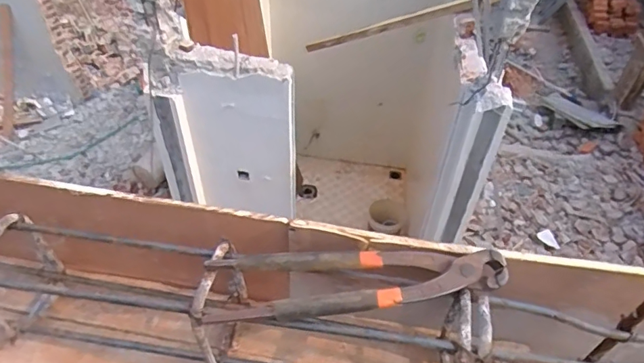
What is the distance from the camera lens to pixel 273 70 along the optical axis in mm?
2110

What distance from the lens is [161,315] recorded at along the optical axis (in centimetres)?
46.0

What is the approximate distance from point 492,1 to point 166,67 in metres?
1.61

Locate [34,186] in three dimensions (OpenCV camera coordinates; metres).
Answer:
(-0.246, 0.004, 0.408)

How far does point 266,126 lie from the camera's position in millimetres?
2247

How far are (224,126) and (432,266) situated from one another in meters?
2.02

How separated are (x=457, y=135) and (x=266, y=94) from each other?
87.7 cm

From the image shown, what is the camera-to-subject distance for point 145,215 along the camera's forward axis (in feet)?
1.37

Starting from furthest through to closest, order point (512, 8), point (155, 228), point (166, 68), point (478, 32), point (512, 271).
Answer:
point (478, 32) → point (166, 68) → point (512, 8) → point (155, 228) → point (512, 271)

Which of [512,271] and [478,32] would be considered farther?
[478,32]

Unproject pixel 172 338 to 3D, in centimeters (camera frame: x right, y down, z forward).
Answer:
(-14.0, 14.7, 44.8)

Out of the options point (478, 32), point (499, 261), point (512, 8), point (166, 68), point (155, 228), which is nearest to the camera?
point (499, 261)

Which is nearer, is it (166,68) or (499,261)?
(499,261)

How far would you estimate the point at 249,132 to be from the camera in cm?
227.7

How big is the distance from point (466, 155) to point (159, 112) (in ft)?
4.72

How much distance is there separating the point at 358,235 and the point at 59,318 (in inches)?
11.90

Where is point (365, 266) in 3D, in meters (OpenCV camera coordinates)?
(0.032, 0.063, 0.354)

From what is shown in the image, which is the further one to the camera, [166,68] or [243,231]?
[166,68]

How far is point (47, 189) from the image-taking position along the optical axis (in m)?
0.41

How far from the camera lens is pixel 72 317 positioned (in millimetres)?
459

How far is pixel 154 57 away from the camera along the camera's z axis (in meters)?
2.12

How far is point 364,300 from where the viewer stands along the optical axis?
1.114 feet

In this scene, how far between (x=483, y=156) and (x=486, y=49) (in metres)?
0.69
